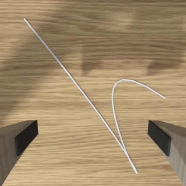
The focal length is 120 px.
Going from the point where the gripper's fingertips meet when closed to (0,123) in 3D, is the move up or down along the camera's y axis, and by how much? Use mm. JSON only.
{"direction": "down", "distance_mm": 26}

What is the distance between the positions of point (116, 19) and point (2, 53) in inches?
7.78

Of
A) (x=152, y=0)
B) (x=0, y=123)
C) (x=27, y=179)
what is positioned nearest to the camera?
(x=152, y=0)

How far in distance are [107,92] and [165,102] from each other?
0.112m

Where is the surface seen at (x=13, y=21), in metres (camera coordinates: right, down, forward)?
(-0.129, -0.116, 0.193)

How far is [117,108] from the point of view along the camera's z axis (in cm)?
22.4

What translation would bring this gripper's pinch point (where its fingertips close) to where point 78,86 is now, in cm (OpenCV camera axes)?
(-2.6, -4.3, 10.4)

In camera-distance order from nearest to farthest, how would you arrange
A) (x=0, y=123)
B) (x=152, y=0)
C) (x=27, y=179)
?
(x=152, y=0) < (x=0, y=123) < (x=27, y=179)

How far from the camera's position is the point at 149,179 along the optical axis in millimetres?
253

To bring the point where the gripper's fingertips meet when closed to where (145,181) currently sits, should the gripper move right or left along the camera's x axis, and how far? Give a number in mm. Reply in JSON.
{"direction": "right", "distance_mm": 112}

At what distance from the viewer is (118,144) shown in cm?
23.7

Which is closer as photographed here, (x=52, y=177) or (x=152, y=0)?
(x=152, y=0)

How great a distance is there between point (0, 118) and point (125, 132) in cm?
23.6

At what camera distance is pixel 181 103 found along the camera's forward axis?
22.5 centimetres

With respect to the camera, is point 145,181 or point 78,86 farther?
point 145,181

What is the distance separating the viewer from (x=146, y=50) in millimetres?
206

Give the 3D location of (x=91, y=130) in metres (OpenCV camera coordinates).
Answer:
(-0.002, 0.073, 0.231)

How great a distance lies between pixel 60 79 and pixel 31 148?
0.488 ft

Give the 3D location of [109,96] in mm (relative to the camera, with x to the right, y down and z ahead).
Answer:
(31, 7, 219)

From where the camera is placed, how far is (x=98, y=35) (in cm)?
20.0

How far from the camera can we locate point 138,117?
0.228 meters

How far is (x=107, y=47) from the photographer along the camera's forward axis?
0.669 feet

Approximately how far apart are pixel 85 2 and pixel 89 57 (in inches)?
3.35

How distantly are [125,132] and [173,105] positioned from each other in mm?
106

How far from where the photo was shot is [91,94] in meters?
0.218

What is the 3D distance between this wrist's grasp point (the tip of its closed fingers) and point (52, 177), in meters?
0.218
